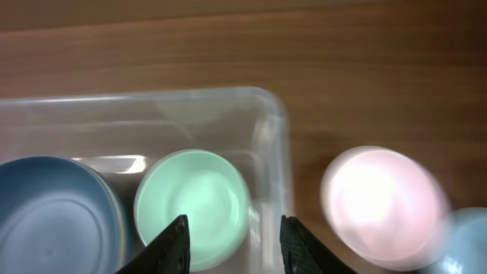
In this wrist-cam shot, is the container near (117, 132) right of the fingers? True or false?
false
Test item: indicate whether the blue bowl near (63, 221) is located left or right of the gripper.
left
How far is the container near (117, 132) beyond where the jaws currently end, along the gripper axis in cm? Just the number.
18
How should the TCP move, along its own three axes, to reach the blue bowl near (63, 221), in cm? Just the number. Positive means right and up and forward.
[-21, -14, 14]
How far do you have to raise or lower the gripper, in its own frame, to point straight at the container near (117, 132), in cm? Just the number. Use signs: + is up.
-4
